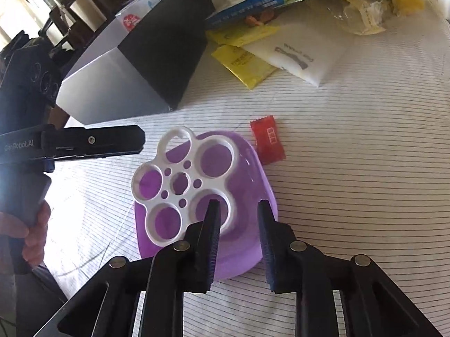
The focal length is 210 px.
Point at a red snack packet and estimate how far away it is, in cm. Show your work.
Position in the image: (265, 132)
Opposite edges: (256, 143), (278, 137)
Apparent size = √((278 − 256)² + (143 − 137)²) = 23 px
Physical size ≈ 2.1 cm
Distance from the camera = focal length × physical size ÷ apparent size = 210 × 2.1 ÷ 23 = 19.2 cm
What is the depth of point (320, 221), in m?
0.144
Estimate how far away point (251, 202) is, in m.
0.155
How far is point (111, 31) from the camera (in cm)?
39.7
